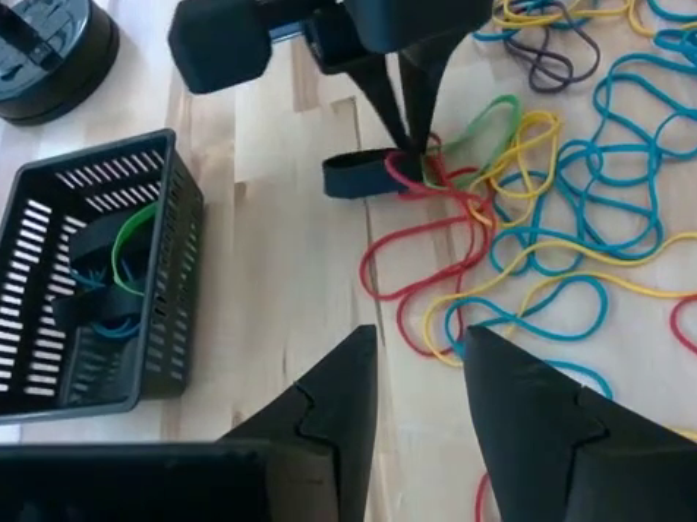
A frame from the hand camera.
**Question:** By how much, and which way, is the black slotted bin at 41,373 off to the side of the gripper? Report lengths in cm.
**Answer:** 20.5 centimetres to the left

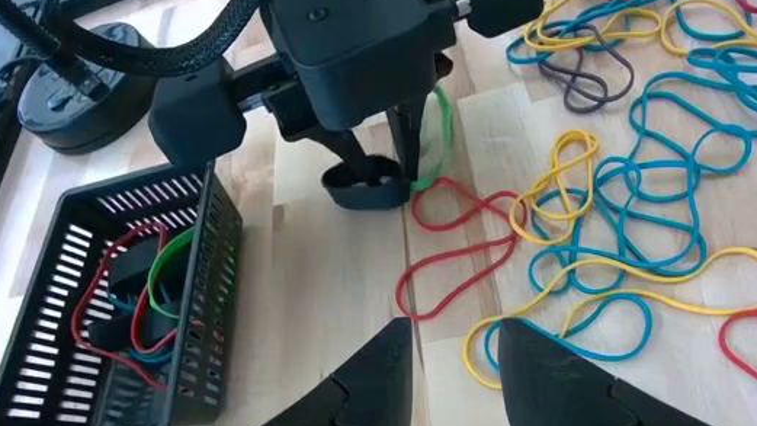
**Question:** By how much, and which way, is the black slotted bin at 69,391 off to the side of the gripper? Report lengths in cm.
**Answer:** 20.5 centimetres to the left

